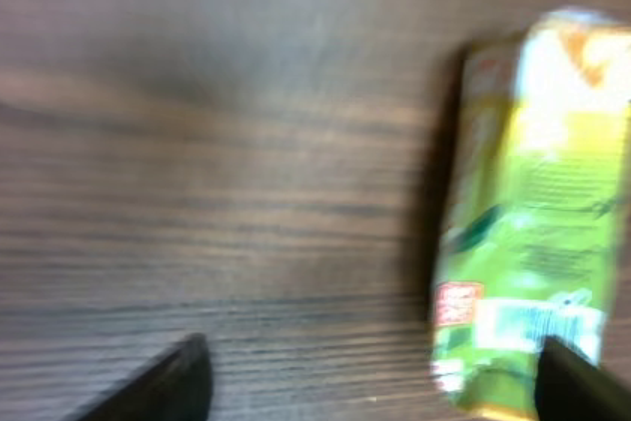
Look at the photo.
How far are the pincers' tips from the green packet (cm)? 9.5
